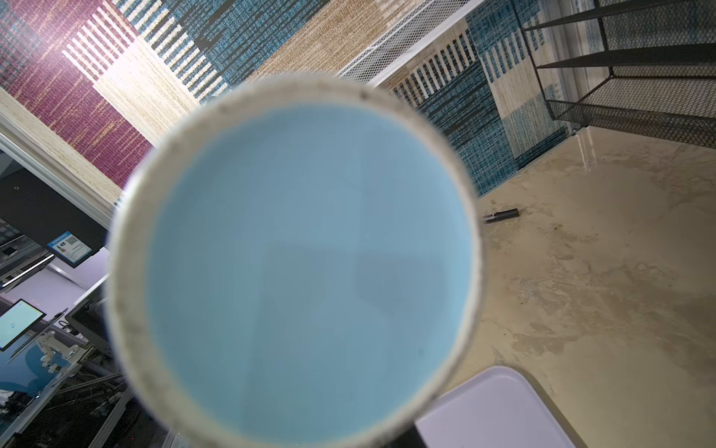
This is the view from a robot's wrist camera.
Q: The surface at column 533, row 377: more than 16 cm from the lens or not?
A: Yes
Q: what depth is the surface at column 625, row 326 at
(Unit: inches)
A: It's 12 in away.
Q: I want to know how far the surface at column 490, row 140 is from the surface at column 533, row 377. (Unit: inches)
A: I get 19 in.
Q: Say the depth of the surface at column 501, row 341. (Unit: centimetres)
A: Maybe 37 cm.
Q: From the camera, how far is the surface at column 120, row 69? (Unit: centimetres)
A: 48 cm.
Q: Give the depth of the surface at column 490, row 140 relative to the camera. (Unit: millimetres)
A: That's 624 mm.
